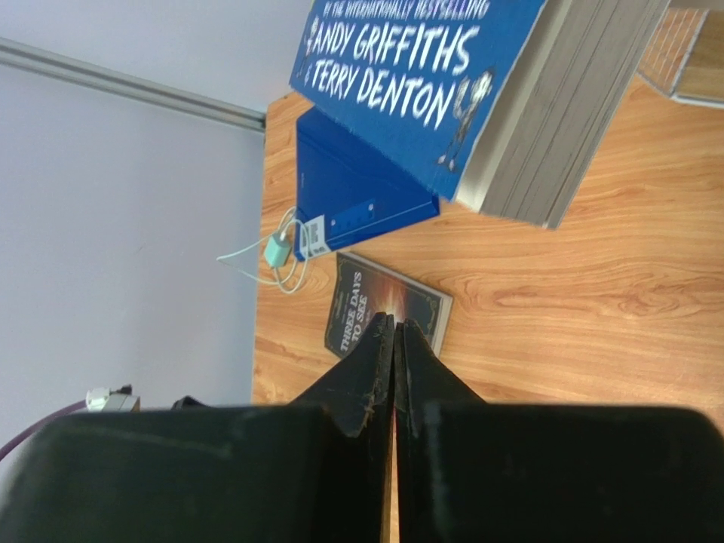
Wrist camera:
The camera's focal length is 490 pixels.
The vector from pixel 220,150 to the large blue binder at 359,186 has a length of 0.404 meters.
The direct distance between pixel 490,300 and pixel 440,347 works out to 0.086 meters.
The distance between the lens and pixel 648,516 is 0.028 meters.
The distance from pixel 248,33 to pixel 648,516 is 0.780 meters.
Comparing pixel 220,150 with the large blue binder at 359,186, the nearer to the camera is the large blue binder at 359,186.
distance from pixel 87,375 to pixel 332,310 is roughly 0.444 meters
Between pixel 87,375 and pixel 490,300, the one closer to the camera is pixel 490,300.
